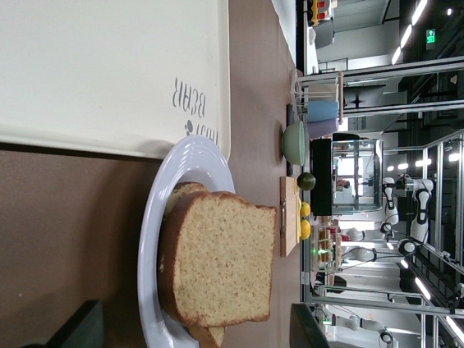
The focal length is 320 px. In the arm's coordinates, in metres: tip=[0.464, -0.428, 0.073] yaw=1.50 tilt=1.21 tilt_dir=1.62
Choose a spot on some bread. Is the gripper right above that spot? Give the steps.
Bread: pixel (217, 238)
Where the gripper would land: (76, 305)
Gap right in the image: about 0.093 m
Gap up in the image: about 0.034 m
Image right, in the arm's axes = (cos(yaw), sin(yaw)) = (cos(1.50), sin(1.50)) = (0.071, 0.997)
Image up, in the arm's axes = (-sin(yaw), cos(yaw)) = (-0.997, 0.071)
Move = gap right * image right + gap up * image up = 0.093 * (0.071, 0.997) + 0.034 * (-0.997, 0.071) = (-0.027, 0.095) m
Target = tip + move = (0.464, -0.428) + (-0.027, 0.095) = (0.437, -0.333) m
Length of the move = sqrt((-0.027)^2 + 0.095^2) = 0.099 m
Lined up (within 0.02 m)? 0.099 >= 0.02, so no
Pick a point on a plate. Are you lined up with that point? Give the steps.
Plate: pixel (195, 159)
Where the gripper would land: (76, 305)
Gap right in the image: about 0.113 m
Gap up in the image: about 0.102 m
Image right, in the arm's axes = (cos(yaw), sin(yaw)) = (cos(1.50), sin(1.50)) = (0.071, 0.997)
Image up, in the arm's axes = (-sin(yaw), cos(yaw)) = (-0.997, 0.071)
Move = gap right * image right + gap up * image up = 0.113 * (0.071, 0.997) + 0.102 * (-0.997, 0.071) = (-0.094, 0.120) m
Target = tip + move = (0.464, -0.428) + (-0.094, 0.120) = (0.370, -0.308) m
Length of the move = sqrt((-0.094)^2 + 0.120^2) = 0.152 m
Lined up (within 0.02 m)? 0.152 >= 0.02, so no
